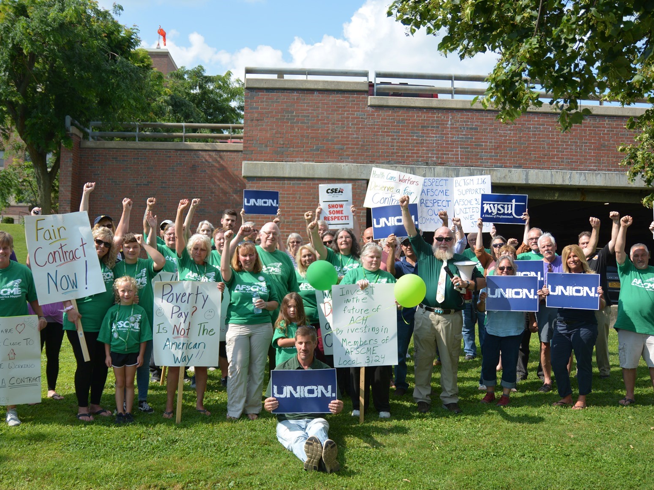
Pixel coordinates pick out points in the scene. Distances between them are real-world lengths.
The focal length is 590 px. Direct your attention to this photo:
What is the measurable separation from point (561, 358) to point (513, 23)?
3901 millimetres

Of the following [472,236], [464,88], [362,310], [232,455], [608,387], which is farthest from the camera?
[464,88]

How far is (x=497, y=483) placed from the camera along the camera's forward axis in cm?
499

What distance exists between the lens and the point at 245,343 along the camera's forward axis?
21.0 ft

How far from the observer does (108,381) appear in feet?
26.1

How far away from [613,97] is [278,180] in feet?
28.1

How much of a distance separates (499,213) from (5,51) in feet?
51.6

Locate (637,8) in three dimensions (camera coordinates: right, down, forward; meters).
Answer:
(2.58, -1.96, 4.91)

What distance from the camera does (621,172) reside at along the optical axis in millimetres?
15459

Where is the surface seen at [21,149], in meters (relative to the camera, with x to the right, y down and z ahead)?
(-11.17, -3.50, 21.23)

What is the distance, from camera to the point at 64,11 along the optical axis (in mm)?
17689

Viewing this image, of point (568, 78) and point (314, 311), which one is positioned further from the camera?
point (314, 311)

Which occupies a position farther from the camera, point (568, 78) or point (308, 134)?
point (308, 134)

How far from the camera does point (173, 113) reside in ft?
99.3

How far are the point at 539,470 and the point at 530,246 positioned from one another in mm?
3980

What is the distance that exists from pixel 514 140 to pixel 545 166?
3.39 ft

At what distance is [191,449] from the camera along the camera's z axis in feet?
18.1

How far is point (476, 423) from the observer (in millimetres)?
6409

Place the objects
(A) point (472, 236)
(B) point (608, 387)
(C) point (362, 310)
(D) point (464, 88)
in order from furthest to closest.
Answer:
(D) point (464, 88), (A) point (472, 236), (B) point (608, 387), (C) point (362, 310)

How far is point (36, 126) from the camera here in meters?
18.2

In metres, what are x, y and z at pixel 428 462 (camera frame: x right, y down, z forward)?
(0.93, 1.98, 5.35)

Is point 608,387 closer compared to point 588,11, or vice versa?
point 588,11

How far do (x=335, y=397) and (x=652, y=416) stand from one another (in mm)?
3779
